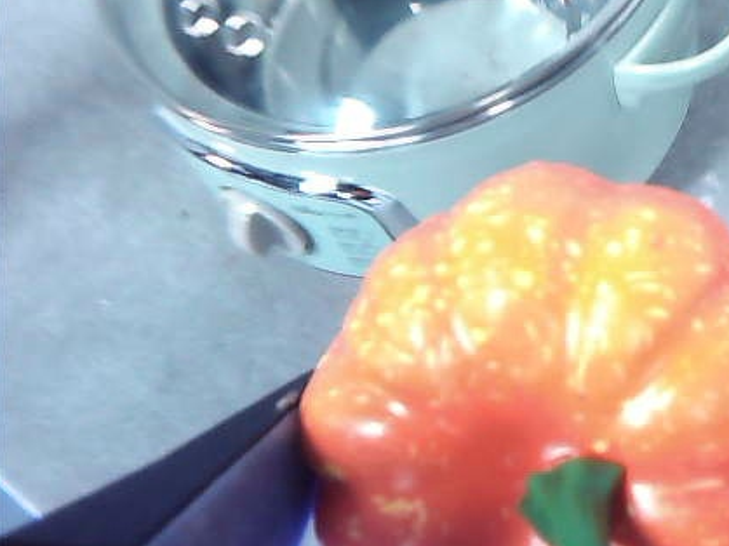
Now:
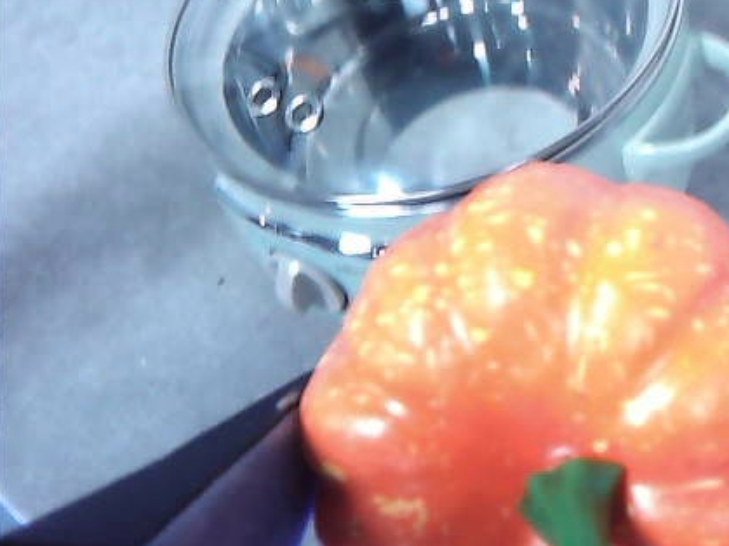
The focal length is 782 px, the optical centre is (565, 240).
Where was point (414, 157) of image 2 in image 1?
[387, 79]
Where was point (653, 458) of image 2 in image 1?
moved
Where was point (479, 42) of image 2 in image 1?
out of view
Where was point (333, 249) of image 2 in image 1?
[293, 189]
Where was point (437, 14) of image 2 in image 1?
out of view
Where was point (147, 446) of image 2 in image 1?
[112, 393]
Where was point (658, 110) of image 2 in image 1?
[656, 22]
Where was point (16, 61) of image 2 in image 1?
out of view
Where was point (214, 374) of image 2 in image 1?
[181, 316]
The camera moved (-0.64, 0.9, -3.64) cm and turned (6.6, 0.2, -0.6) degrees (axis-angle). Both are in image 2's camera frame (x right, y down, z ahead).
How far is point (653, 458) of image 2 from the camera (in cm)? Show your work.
Match in image 1: it moved, so can't triangulate
Estimated depth ~ 9.5 cm
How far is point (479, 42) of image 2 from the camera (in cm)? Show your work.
Match in image 1: out of view, so can't triangulate
Estimated depth ~ 48.3 cm
